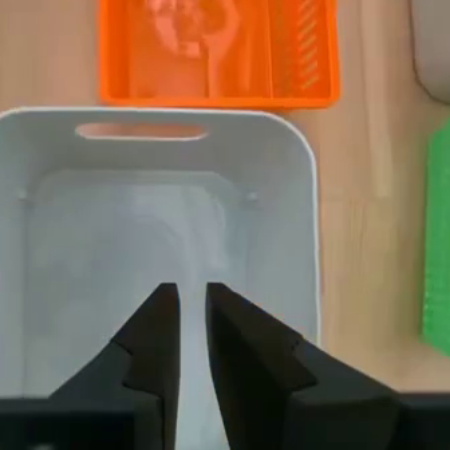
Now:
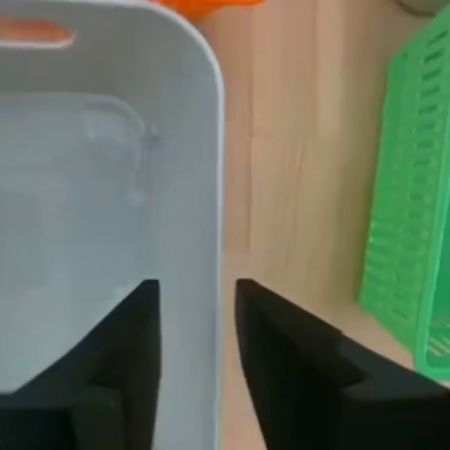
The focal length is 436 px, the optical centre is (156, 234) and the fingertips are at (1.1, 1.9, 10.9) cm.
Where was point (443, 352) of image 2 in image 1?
out of view
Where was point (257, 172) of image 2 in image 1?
[328, 228]
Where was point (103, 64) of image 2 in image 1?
[218, 152]
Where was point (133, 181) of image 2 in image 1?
[232, 238]
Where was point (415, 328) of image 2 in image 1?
out of view
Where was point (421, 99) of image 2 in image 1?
out of view
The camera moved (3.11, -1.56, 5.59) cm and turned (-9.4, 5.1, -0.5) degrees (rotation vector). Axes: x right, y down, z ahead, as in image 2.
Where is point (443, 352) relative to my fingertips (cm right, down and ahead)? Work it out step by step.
Match in image 1: out of view, so can't triangulate
Estimated depth ≈ 18.5 cm
Right of the camera ≈ 12.4 cm
Down from the camera ≈ 5.1 cm
From the fingertips = (right, down, depth) - fingertips = (12.4, 5.1, 18.5) - (1.1, 1.9, 10.9) = (11.3, 3.2, 7.6) cm
Is that point where the fingertips would close? no
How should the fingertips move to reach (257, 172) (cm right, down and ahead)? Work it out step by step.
Match in image 1: (328, 228)
Lens distortion: small
With the camera's turn undone = (328, 228) rotated by (9.4, -5.1, 0.5) degrees = (287, 158)
Disparity in x = 287 - 257 = 30 px
Pixels from centre = 287 - 156 = 131 px
Depth = (focal length * move right - pixels from centre * move ahead) / disparity = (436 * 3.11 - 131 * 5.59) / 30 = (1355.96 - 732.29) / 30 = 623.67 / 30 = 20.8 cm
Right of the camera = (x - centre x) * depth / focal length = (257 - 156) * 20.8 / 436 = 4.8 cm
Down from the camera = (y - centre y) * depth / focal length = (172 - 234) * 20.8 / 436 = -3.0 cm
From the fingertips = (right, down, depth) - fingertips = (4.8, -3.0, 20.8) - (1.1, 1.9, 10.9) = (3.7, -4.9, 9.9) cm
Is that point where the fingertips would close? no
